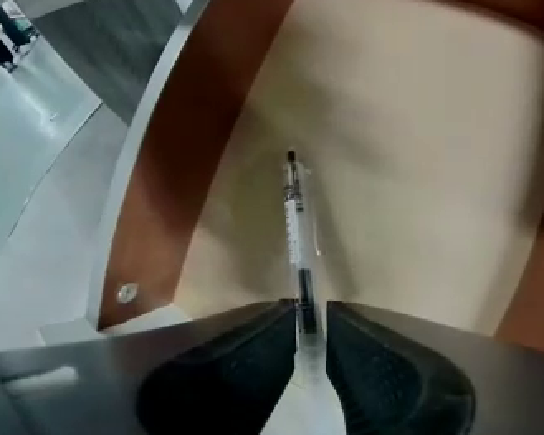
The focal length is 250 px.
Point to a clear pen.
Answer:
(300, 247)

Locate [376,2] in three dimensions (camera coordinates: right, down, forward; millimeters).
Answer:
(58, -126, 106)

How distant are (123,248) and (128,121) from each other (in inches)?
28.36

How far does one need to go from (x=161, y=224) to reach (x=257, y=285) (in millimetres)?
61

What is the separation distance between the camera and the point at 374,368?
0.07m

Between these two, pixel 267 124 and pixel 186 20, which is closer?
pixel 186 20

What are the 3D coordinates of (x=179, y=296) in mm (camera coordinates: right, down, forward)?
(-62, 54, 167)

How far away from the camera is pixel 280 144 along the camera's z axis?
0.13 metres

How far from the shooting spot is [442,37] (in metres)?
0.09

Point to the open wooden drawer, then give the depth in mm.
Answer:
(412, 148), 104 mm

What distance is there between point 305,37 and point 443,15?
0.274 feet

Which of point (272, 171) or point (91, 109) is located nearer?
point (272, 171)

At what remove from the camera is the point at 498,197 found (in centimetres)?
8.8

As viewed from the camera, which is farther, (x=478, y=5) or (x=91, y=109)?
(x=91, y=109)

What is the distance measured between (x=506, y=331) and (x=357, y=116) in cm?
12.9

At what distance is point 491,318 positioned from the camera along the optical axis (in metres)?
0.09

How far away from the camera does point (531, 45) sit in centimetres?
7.0

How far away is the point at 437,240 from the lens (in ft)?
0.33

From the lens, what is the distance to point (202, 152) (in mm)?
135
